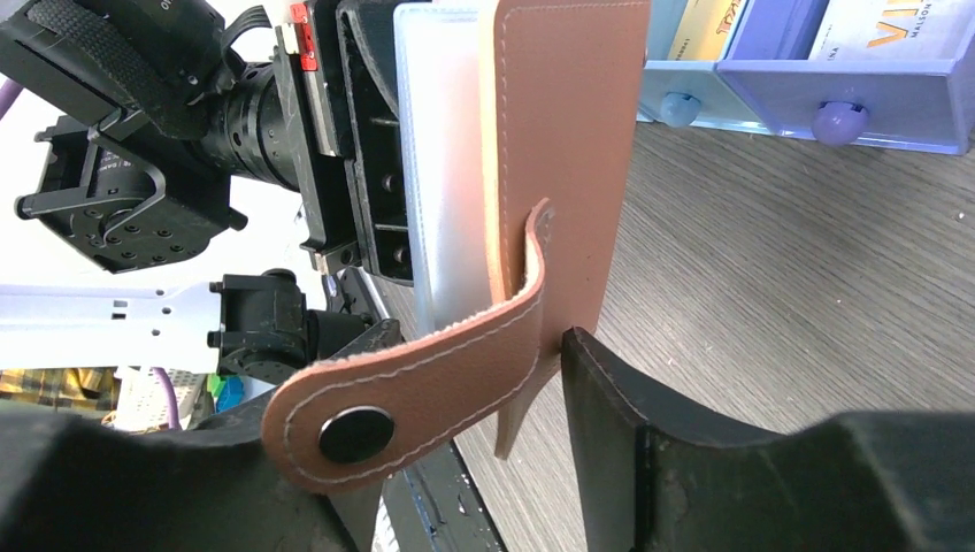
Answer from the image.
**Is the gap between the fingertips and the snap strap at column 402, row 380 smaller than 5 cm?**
No.

